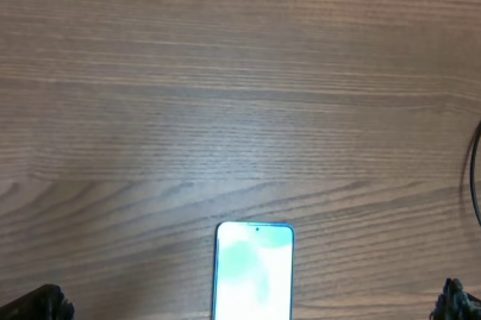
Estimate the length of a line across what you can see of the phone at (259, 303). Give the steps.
True size ≈ 7.4 cm
Edges: (213, 302), (290, 305)
Apparent size = √((290 − 213)² + (305 − 302)²) = 77 px
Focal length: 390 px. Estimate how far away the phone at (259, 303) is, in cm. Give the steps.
Distance from the camera = focal length × true size ÷ apparent size = 390 × 7.4 ÷ 77 = 37.5 cm
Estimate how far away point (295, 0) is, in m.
0.417
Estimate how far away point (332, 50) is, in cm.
42.2
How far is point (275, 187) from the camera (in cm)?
38.8
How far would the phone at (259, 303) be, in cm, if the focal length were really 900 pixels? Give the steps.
Distance from the camera = focal length × true size ÷ apparent size = 900 × 7.4 ÷ 77 = 86.5 cm
